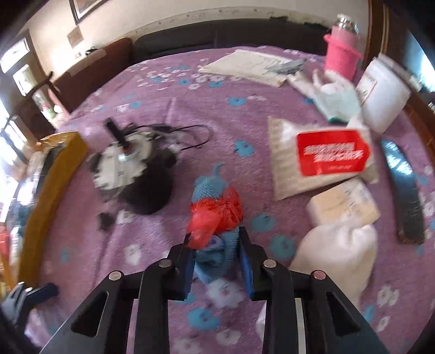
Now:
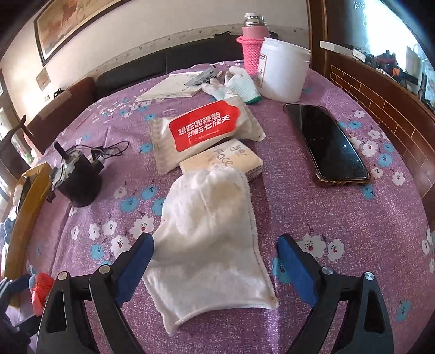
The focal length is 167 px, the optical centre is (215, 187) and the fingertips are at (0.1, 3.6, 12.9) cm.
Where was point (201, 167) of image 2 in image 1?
[336, 212]
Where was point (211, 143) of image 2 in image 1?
[340, 179]
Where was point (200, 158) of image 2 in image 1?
[333, 198]
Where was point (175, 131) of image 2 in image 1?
[302, 148]
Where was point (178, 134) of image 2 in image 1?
[304, 152]
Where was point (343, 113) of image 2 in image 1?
[417, 163]
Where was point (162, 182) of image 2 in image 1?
[278, 212]
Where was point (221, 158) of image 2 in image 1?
[351, 205]
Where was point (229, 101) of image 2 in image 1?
[363, 134]
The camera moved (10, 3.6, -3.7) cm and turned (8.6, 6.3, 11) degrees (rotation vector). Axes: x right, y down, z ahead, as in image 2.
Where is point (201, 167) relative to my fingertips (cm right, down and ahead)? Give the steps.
Same point in image 1: (336, 212)
Lens distortion: too large to triangulate
Depth by eye ≈ 15.1 cm
Right of the camera = (x − centre x) × depth ÷ focal length = (201 − 215) × 15.1 ÷ 167 = -1.3 cm
Down from the camera = (y − centre y) × depth ÷ focal length = (167 − 187) × 15.1 ÷ 167 = -1.8 cm
Offset = (right, down, depth) − fingertips = (-1.3, -1.8, 15.1) − (0.1, 3.6, 12.9) = (-1.4, -5.4, 2.2) cm
If I closed now, would that point be between the fingertips? no
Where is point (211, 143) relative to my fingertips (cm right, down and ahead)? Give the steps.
Same point in image 1: (340, 179)
Lens distortion: too large to triangulate
Depth by eye ≈ 16.8 cm
Right of the camera ≈ -0.3 cm
Down from the camera ≈ -4.6 cm
Offset = (right, down, depth) − fingertips = (-0.3, -4.6, 16.8) − (0.1, 3.6, 12.9) = (-0.4, -8.2, 3.9) cm
If I closed now, would that point be between the fingertips? no
